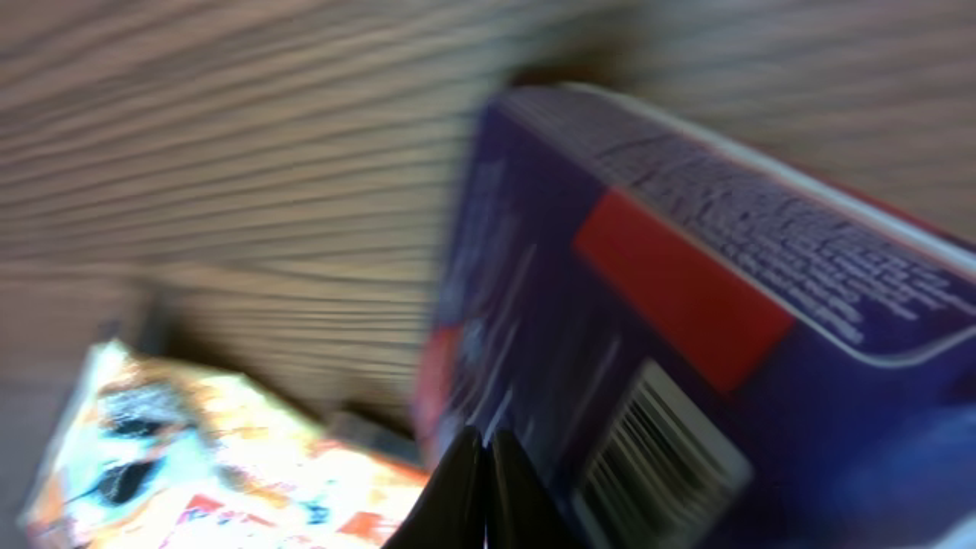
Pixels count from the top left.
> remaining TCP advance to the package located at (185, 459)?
Roughly 9.3 cm ahead of the tips.
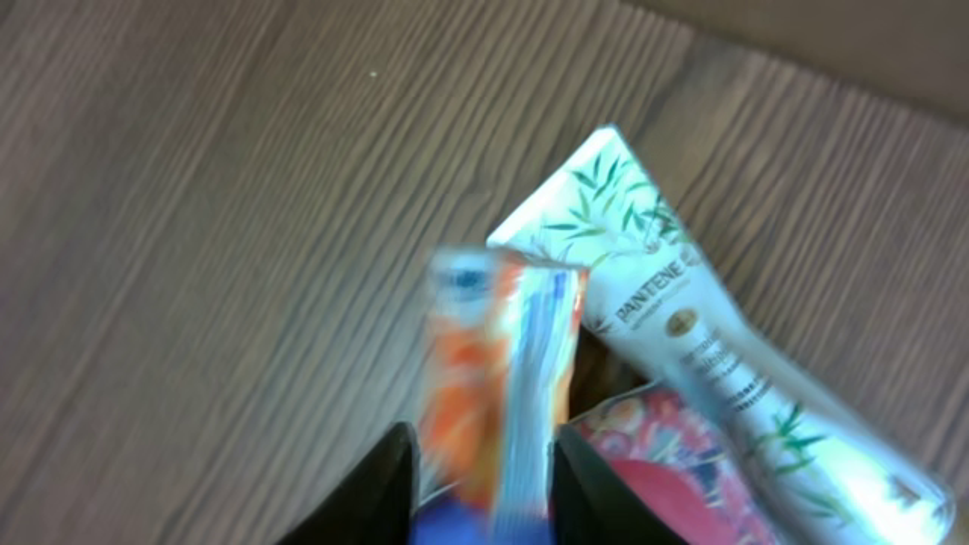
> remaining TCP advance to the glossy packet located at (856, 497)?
Roughly 4.2 cm ahead of the tips.
